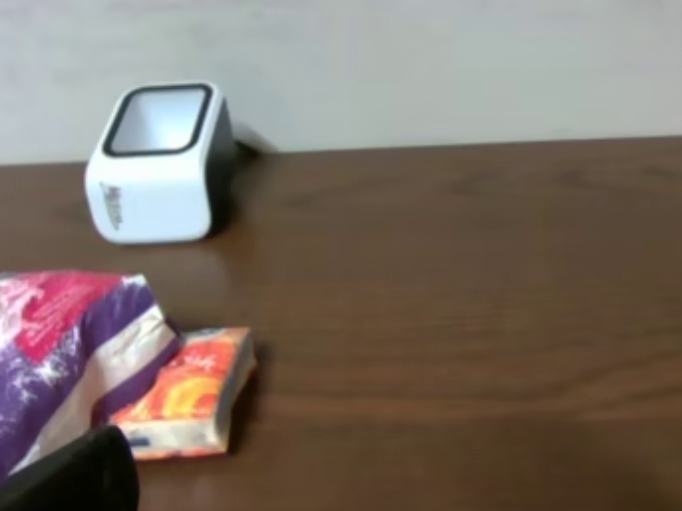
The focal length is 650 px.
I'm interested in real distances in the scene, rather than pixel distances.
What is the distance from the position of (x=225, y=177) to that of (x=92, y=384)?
0.26 metres

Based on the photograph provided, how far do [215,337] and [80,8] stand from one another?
1.259 feet

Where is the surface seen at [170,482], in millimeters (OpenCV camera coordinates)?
(-77, 104, 315)

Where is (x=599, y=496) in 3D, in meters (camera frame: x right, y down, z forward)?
(0.111, 0.104, 0.265)

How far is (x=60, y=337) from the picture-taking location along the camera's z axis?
0.990 ft

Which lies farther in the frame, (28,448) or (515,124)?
(515,124)

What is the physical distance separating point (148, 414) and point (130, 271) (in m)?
0.19

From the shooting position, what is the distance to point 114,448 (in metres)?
0.10

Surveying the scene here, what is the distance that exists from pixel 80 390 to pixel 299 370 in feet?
0.36

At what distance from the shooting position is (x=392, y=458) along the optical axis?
30.2cm

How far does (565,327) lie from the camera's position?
358 mm

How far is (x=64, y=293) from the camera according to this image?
32.5 centimetres

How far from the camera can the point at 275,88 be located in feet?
1.97

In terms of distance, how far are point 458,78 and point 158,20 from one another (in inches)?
10.40

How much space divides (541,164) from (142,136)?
323 millimetres

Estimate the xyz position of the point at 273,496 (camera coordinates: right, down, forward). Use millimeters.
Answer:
(-29, 107, 297)

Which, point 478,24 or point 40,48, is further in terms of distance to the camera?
point 40,48

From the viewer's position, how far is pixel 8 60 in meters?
0.63

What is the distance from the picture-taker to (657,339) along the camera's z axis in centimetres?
33.8

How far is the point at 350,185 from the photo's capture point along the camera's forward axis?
0.56 m

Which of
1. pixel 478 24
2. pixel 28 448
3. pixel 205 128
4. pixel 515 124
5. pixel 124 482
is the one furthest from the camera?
pixel 515 124

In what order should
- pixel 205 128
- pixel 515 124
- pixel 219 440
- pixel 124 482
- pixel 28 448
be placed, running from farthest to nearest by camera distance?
pixel 515 124 → pixel 205 128 → pixel 219 440 → pixel 28 448 → pixel 124 482

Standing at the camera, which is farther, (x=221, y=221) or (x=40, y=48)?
(x=40, y=48)
